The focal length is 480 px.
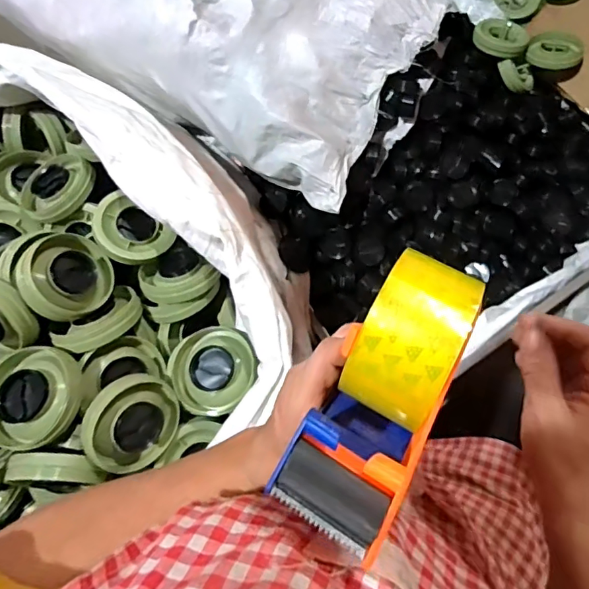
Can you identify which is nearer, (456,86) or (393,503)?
(393,503)

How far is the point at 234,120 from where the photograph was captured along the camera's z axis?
36.16 inches

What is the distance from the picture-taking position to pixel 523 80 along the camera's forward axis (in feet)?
3.555

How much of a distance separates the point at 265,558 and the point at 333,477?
0.159 ft

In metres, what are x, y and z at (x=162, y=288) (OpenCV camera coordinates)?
(-0.216, -0.017, 0.825)

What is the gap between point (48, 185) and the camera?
878 millimetres

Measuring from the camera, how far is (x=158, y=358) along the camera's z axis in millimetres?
849

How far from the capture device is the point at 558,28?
1060mm

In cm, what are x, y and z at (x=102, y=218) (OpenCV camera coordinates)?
(-31.8, -13.3, 82.0)

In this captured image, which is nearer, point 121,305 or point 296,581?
point 296,581

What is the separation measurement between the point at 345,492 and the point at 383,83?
2.898 ft

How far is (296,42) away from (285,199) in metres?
0.337

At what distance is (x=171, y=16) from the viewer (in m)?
0.897

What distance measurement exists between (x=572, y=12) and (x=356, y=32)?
0.610 metres

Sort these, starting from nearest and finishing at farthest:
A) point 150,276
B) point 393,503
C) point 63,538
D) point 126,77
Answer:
point 393,503 < point 63,538 < point 150,276 < point 126,77

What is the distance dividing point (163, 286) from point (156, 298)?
21mm

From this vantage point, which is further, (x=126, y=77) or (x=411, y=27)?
(x=126, y=77)

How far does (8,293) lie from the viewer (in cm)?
76.6

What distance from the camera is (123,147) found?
0.788 m

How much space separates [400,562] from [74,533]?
0.684 feet

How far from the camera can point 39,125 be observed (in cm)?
97.4

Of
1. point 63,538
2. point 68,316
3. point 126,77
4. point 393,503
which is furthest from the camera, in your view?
point 126,77

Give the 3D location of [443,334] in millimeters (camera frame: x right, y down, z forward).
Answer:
(79, 20, 251)
